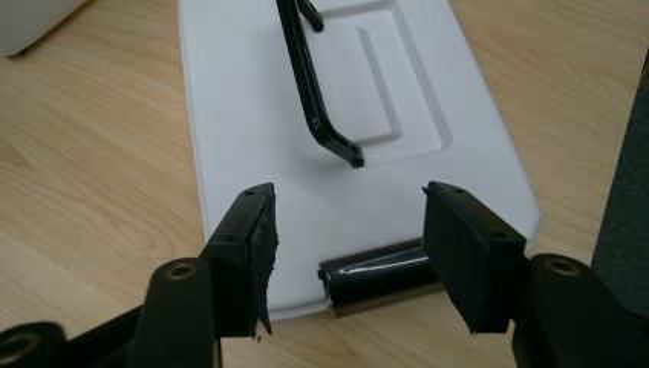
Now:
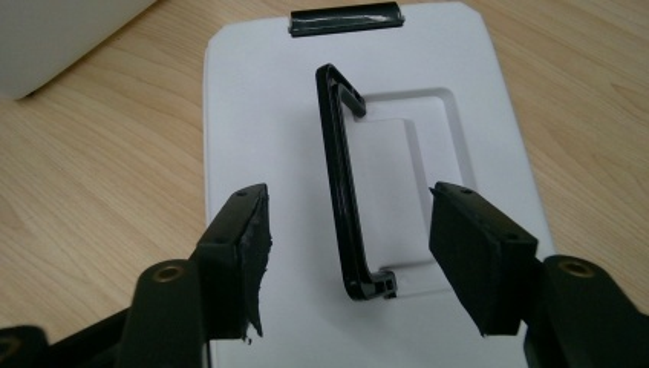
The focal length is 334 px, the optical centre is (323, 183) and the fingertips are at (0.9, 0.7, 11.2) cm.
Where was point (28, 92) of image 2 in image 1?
[19, 50]
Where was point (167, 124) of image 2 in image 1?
[150, 65]
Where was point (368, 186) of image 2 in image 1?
[331, 81]
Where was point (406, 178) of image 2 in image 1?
[365, 75]
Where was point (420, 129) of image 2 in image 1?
[373, 36]
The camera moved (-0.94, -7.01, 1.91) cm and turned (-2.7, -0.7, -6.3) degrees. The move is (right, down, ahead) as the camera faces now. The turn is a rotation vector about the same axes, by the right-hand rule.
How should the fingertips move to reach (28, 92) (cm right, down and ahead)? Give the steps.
Match in image 1: (19, 50)
Lens distortion: small
Corrected for the turn = (19, 50) rotated by (2.7, 0.7, 6.3) degrees = (37, 0)
Parallax in y = 0 - 92 = -92 px
Pixels from centre = 0 - 183 = -183 px
Depth = (focal length * move down - pixels from centre * move ahead) / parallax = (334 * (-7.01) - (-183) * 1.91) / (-92) = (-2341.34 - (-349.53)) / (-92) = -1991.81 / (-92) = 21.7 cm
Right of the camera ~ -19.4 cm
Down from the camera ~ -5.9 cm
Offset = (right, down, depth) - fingertips = (-19.4, -5.9, 21.7) - (0.9, 0.7, 11.2) = (-20.3, -6.6, 10.5) cm
Between the fingers? no
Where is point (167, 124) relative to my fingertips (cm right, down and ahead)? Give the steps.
Match in image 1: (150, 65)
Lens distortion: small
Corrected for the turn = (150, 65) rotated by (2.7, 0.7, 6.3) degrees = (167, 29)
Parallax in y = 29 - 124 = -95 px
Pixels from centre = 29 - 183 = -154 px
Depth = (focal length * move down - pixels from centre * move ahead) / parallax = (334 * (-7.01) - (-154) * 1.91) / (-95) = (-2341.34 - (-294.14)) / (-95) = -2047.2 / (-95) = 21.5 cm
Right of the camera = (x - centre x) * depth / focal length = (167 - 323) * 21.5 / 334 = -10.0 cm
Down from the camera = (y - centre y) * depth / focal length = (124 - 183) * 21.5 / 334 = -3.8 cm
Offset = (right, down, depth) - fingertips = (-10.0, -3.8, 21.5) - (0.9, 0.7, 11.2) = (-10.9, -4.5, 10.3) cm
Between the fingers? no
